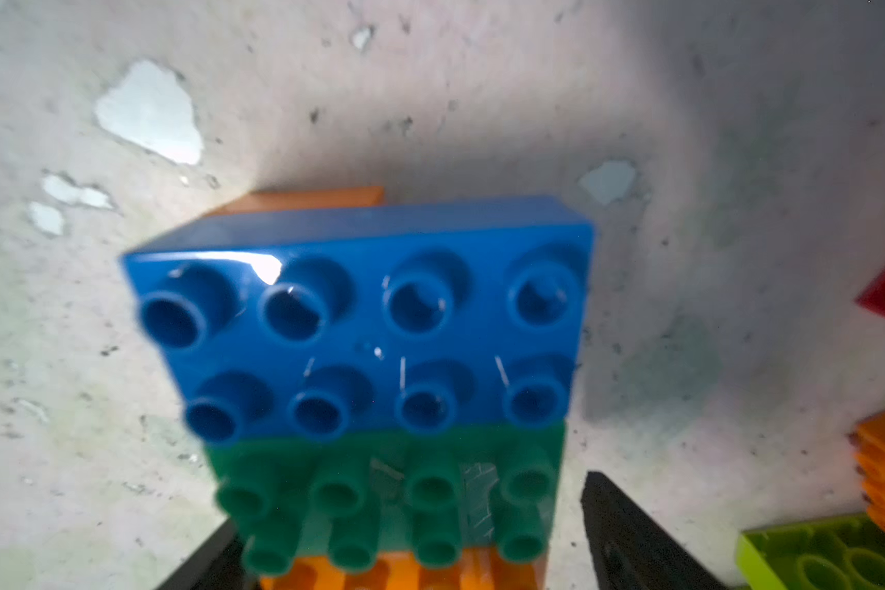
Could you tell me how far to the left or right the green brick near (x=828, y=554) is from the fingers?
Right by 6 in
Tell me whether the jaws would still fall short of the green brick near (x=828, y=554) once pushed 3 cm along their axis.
No
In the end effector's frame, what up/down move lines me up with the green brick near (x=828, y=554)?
Down by 2 in
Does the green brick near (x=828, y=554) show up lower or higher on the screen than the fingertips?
Lower
